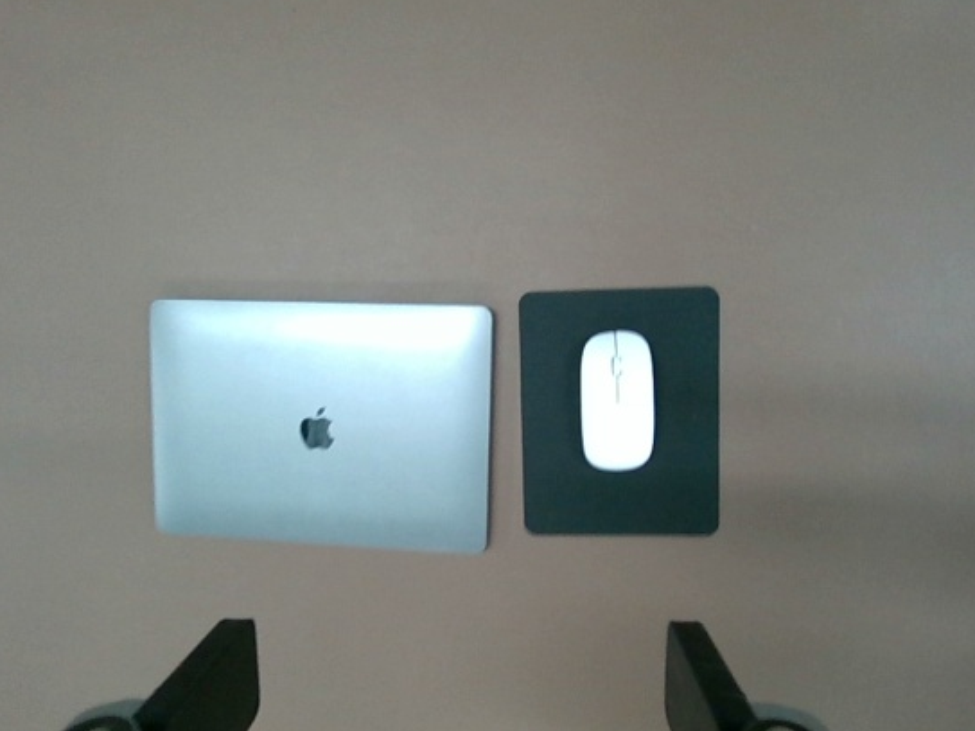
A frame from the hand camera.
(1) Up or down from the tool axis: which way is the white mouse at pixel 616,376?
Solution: up
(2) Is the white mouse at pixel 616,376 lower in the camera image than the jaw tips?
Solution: no
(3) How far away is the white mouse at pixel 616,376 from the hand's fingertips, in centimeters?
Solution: 42 centimeters
